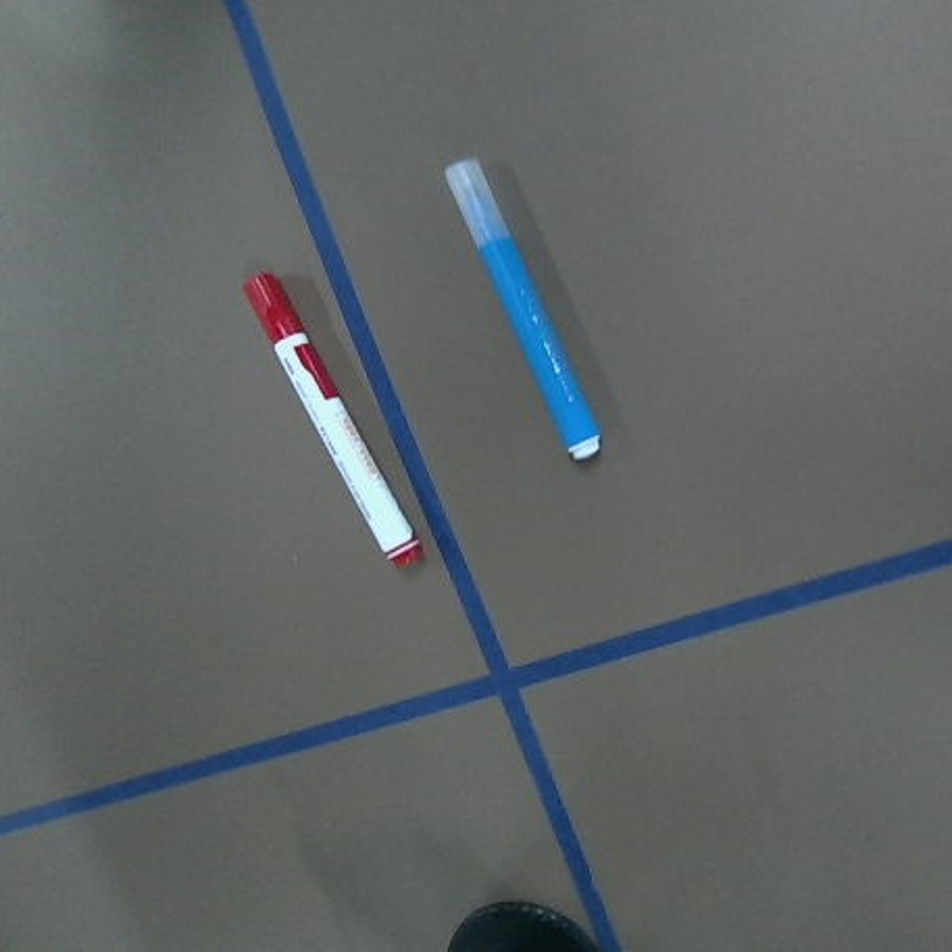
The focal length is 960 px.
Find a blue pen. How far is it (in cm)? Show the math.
Location: (500, 255)
Endpoints: (459, 161), (589, 456)
Span in the image = √((589 - 459)² + (456 - 161)²) = 322 px
Physical span ≈ 13.8 cm
Distance from the camera = focal length · physical span / span in the image = 960 · 13.8 / 322 = 41.1 cm
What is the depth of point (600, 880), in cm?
42.8
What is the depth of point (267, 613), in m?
0.462
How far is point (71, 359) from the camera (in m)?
0.480
